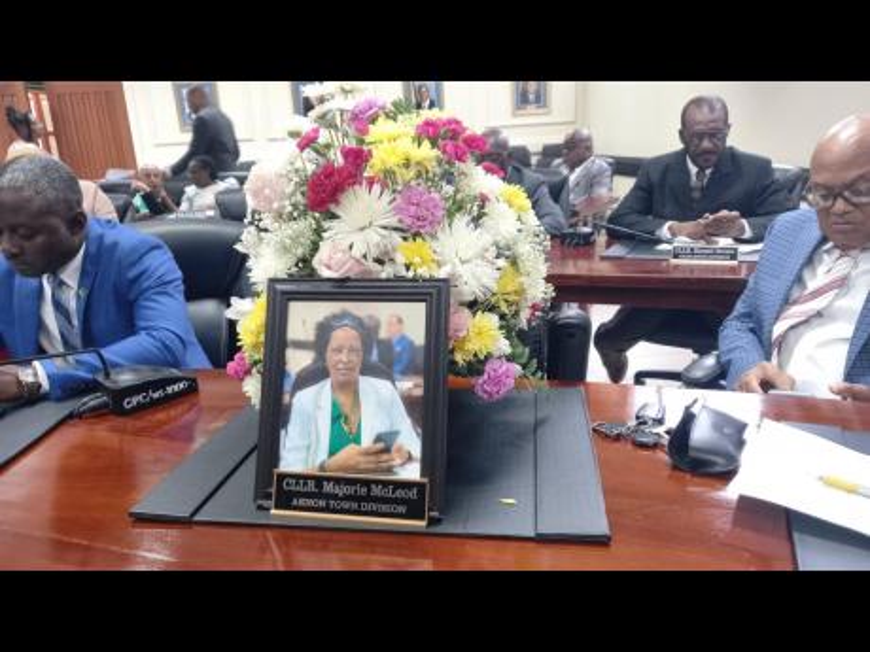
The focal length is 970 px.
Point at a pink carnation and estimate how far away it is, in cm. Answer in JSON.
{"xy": [339, 261], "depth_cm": 149.9}
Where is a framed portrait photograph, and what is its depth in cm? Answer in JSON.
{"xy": [354, 382], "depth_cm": 148.5}
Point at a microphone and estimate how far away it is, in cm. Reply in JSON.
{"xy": [632, 233], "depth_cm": 318.5}
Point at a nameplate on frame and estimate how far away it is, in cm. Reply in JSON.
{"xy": [350, 497], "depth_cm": 147.0}
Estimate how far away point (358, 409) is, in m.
1.479
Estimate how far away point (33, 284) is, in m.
2.179
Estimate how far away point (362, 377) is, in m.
1.484
